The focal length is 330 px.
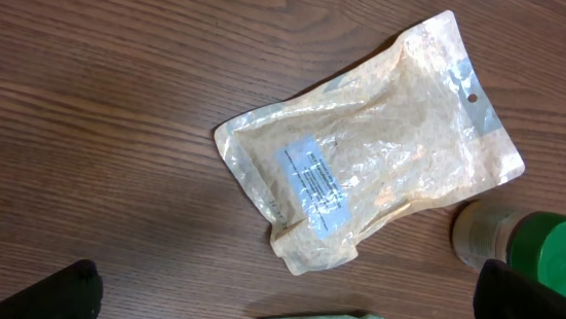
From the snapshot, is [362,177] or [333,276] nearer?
[362,177]

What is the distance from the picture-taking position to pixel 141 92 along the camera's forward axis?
0.820 ft

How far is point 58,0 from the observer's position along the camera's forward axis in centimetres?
23.2

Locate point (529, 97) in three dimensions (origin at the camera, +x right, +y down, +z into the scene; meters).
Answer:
(0.250, -0.063, 0.348)

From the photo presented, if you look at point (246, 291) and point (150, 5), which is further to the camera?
point (246, 291)

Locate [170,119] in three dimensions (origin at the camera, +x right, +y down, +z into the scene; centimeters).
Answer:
(-8.8, -3.1, 25.6)

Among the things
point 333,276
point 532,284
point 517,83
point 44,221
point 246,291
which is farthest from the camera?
point 517,83

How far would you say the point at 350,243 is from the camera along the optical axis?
27.3 centimetres

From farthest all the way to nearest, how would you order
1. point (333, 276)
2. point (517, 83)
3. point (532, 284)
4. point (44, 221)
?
point (517, 83)
point (333, 276)
point (44, 221)
point (532, 284)

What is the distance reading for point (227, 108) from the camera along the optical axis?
0.27 metres

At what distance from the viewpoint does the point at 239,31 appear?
0.878 ft

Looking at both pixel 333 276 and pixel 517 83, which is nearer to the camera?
pixel 333 276

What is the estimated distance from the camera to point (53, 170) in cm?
23.6

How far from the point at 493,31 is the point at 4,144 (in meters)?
0.43

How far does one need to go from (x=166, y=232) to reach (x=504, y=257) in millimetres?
270

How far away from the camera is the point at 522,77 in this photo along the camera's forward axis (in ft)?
1.13

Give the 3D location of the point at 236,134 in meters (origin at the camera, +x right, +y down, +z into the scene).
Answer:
(-0.037, -0.020, 0.262)

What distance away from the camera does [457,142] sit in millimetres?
292

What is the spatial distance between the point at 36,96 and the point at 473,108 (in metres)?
0.35

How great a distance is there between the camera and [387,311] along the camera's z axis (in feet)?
1.04

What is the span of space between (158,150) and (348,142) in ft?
0.49

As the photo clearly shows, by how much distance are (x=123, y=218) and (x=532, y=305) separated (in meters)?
0.25

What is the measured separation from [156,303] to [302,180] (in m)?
0.15
